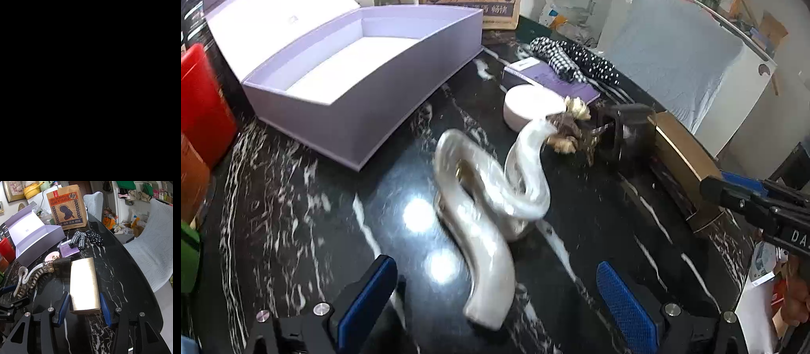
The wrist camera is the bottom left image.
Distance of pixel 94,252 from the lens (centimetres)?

23.3

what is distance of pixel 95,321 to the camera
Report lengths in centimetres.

11.7

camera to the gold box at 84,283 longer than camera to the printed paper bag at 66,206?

nope

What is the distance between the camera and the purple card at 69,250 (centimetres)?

23.4

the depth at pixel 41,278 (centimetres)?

20.7

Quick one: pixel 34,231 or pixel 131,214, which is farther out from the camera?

pixel 131,214

